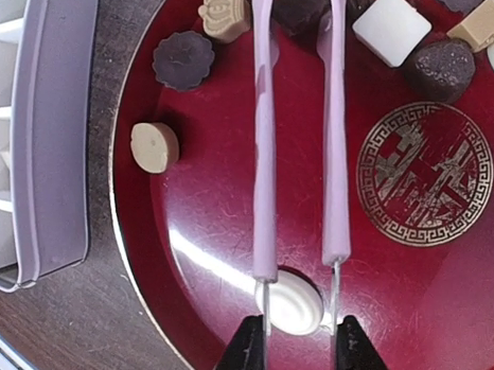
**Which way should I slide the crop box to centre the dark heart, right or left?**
right

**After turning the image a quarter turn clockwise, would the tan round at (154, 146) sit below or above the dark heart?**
above

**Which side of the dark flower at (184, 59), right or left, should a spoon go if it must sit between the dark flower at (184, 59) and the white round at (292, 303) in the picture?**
right

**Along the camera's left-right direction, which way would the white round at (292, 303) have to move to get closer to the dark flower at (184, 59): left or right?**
left

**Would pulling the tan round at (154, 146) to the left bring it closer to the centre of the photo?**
no

